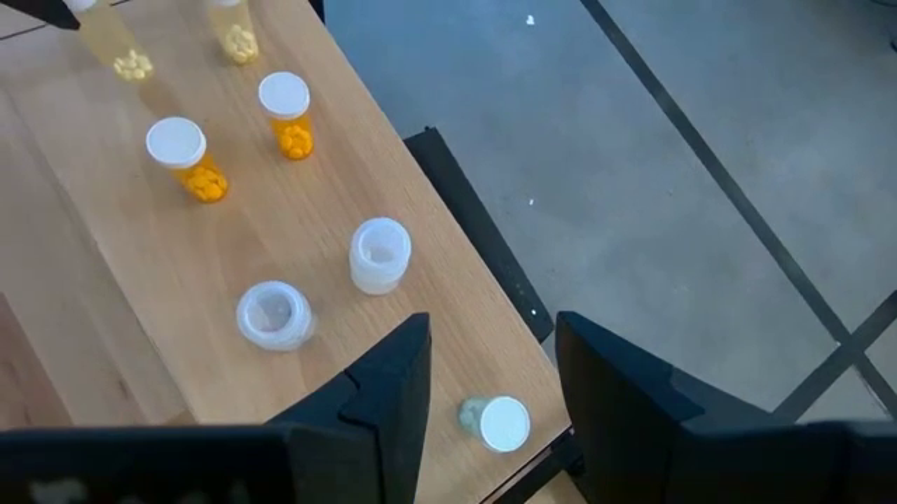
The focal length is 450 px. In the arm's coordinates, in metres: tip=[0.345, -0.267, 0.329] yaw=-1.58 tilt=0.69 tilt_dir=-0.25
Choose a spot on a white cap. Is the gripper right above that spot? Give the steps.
White cap: pixel (275, 319)
Going straight down, the gripper lands at: (415, 371)
Error right in the picture ≈ -0.077 m
Error up in the picture ≈ 0.021 m
Picture right, in the arm's axes = (cos(yaw), sin(yaw)) = (cos(-1.58), sin(-1.58)) = (-0.009, -1.000)
Picture up, in the arm's axes = (-sin(yaw), cos(yaw)) = (1.000, -0.009)
Move = error right × picture right + error up × picture up = -0.077 × (-0.009, -1.000) + 0.021 × (1.000, -0.009) = (0.022, 0.077) m
Target = tip + move = (0.345, -0.267) + (0.022, 0.077) = (0.367, -0.190) m
Length of the move = √(0.022² + 0.077²) = 0.080 m
Lined up (within 0.02 m)? 0.080 ≥ 0.02, so no
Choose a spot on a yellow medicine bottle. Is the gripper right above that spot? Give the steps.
Yellow medicine bottle: pixel (175, 139)
Going straight down, the gripper lands at: (415, 371)
Error right in the picture ≈ -0.134 m
Error up in the picture ≈ 0.109 m
Picture right, in the arm's axes = (cos(yaw), sin(yaw)) = (cos(-1.58), sin(-1.58)) = (-0.009, -1.000)
Picture up, in the arm's axes = (-sin(yaw), cos(yaw)) = (1.000, -0.009)
Move = error right × picture right + error up × picture up = -0.134 × (-0.009, -1.000) + 0.109 × (1.000, -0.009) = (0.110, 0.133) m
Target = tip + move = (0.345, -0.267) + (0.110, 0.133) = (0.455, -0.134) m
Length of the move = √(0.110² + 0.133²) = 0.173 m
Lined up (within 0.02 m)? 0.173 ≥ 0.02, so no
